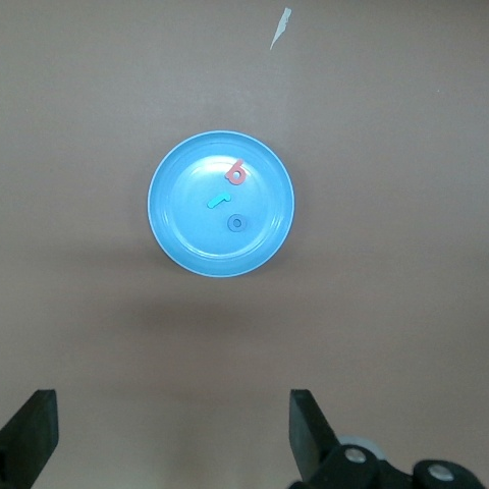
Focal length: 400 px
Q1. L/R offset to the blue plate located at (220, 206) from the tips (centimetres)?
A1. Around 4 centimetres to the right.

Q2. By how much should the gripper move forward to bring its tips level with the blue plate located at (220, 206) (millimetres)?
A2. Approximately 396 millimetres.

